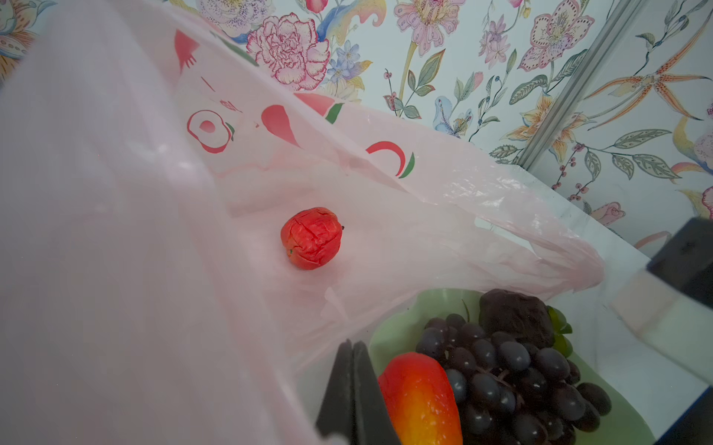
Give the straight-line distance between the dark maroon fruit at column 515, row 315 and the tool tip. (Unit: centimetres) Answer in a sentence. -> From the end effector fingertips to the dark maroon fruit at column 515, row 315 it is 17.8 centimetres.
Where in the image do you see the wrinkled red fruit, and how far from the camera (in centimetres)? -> column 312, row 238, 27.3 centimetres
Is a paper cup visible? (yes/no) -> No
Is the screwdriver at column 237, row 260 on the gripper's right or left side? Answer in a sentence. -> I can't spot any screwdriver.
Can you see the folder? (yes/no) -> No
